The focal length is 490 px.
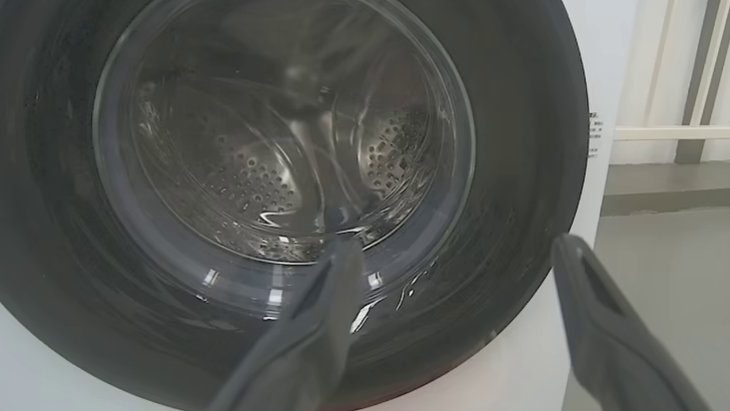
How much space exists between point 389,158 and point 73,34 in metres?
0.235

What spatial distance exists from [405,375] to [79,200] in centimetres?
28.6

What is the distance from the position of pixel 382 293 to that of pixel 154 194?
204 millimetres

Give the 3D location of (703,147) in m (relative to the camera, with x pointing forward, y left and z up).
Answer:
(1.472, -1.130, 0.187)

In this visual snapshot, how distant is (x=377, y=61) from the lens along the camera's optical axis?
382mm

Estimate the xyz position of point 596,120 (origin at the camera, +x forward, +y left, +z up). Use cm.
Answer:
(40.6, -20.4, 7.4)

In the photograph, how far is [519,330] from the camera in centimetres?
49.7

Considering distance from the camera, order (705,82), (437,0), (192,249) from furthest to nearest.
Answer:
(705,82)
(192,249)
(437,0)

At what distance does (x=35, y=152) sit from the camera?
1.170 ft

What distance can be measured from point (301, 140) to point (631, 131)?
1.128m

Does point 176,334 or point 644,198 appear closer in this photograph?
point 176,334

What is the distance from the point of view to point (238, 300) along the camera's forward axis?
0.455m

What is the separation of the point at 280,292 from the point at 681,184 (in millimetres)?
1331

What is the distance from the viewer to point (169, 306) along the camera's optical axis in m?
0.419

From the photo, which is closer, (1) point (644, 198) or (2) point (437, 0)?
(2) point (437, 0)

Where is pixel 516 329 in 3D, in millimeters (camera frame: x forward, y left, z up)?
(494, -154, -128)

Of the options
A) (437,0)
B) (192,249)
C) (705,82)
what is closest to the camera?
(437,0)

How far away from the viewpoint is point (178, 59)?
0.380 metres

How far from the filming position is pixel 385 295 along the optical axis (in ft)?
1.486

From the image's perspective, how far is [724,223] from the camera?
1.209m

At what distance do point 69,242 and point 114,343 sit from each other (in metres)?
0.084

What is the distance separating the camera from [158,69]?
0.379m

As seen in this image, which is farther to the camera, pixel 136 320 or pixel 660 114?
pixel 660 114
